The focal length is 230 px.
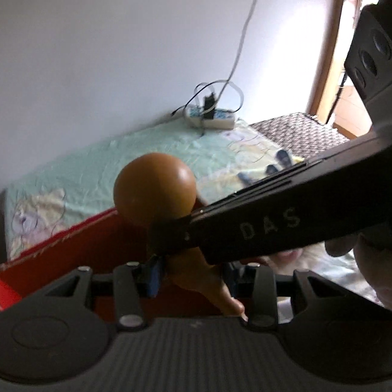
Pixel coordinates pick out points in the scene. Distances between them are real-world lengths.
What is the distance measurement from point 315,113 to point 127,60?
132.9cm

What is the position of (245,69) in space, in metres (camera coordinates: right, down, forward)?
(0.193, -0.504, 0.780)

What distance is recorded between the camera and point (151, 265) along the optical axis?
0.108 m

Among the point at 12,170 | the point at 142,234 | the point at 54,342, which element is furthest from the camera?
the point at 12,170

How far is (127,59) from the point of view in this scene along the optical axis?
1.700 feet

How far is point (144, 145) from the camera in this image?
0.609 meters

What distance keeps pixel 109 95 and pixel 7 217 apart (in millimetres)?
422

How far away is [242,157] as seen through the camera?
0.583 metres

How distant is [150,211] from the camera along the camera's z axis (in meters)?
0.124

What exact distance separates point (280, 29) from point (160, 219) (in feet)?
3.415

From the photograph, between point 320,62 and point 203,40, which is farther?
point 320,62

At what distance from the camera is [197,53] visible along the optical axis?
24.02 inches

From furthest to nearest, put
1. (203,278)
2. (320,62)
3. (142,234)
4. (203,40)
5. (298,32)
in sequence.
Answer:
(320,62) > (298,32) > (203,40) > (142,234) > (203,278)

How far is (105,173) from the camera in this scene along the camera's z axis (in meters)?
0.517

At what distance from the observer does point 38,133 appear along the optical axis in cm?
47.3

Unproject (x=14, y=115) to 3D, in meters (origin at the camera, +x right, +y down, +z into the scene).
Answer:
(-0.459, -0.207, 0.404)

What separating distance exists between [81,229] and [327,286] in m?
0.251

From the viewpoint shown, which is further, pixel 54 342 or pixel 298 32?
pixel 298 32

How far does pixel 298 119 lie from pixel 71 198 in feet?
3.946

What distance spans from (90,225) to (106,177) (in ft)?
0.931

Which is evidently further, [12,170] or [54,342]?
[12,170]

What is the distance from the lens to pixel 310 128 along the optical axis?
3.548ft

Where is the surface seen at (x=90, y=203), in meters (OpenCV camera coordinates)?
(-0.224, 0.015, 0.442)
